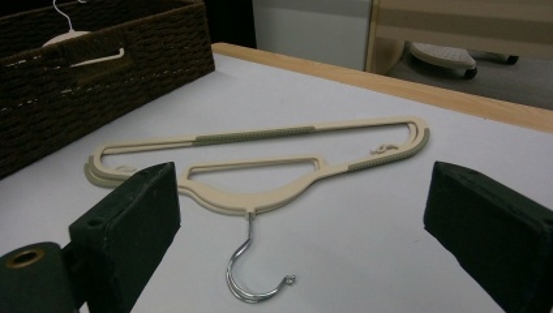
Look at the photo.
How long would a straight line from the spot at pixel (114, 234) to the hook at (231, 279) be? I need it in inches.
7.1 inches

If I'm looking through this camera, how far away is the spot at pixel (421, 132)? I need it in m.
0.332 meters

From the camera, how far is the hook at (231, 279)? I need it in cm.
22.2 centimeters

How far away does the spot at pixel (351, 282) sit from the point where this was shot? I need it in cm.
21.4 centimeters

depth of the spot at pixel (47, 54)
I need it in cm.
33.1 centimeters

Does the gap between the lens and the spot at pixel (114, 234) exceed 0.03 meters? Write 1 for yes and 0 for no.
1

